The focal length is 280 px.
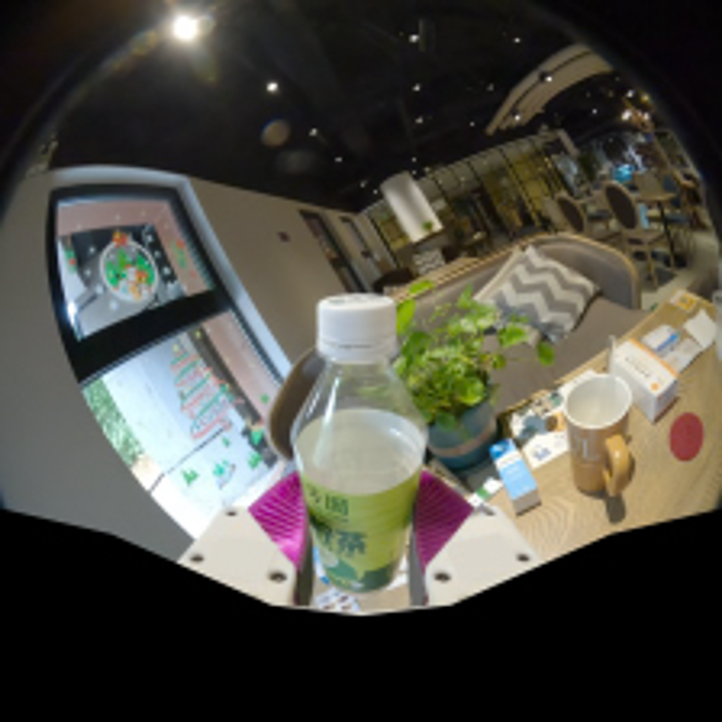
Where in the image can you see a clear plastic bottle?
(359,452)

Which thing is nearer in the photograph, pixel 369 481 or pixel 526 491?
pixel 369 481

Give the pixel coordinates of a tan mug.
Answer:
[601,420]

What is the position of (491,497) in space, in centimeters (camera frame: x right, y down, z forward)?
(18.1, 19.5, 33.1)

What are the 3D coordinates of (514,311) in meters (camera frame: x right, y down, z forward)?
(0.640, -0.205, 1.058)

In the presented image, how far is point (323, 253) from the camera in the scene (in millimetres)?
3390

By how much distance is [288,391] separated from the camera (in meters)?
1.405

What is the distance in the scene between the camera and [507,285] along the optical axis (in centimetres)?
110.8

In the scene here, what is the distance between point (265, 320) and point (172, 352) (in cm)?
70.2

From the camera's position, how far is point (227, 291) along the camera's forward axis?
1.620 metres

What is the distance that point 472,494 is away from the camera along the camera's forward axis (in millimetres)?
358

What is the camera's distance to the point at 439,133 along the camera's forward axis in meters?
3.562

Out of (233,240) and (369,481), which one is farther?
(233,240)

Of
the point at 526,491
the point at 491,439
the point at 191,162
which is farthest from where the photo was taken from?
the point at 191,162

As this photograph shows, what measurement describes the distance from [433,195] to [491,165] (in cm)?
155.5

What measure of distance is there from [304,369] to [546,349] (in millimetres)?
1337

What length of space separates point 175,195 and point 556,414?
7.350 ft

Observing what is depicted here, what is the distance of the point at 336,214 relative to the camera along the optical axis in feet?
15.585

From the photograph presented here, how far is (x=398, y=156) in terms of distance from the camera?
3.949m

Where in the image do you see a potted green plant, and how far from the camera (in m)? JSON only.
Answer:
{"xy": [459, 356], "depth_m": 0.347}

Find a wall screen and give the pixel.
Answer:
(130, 259)
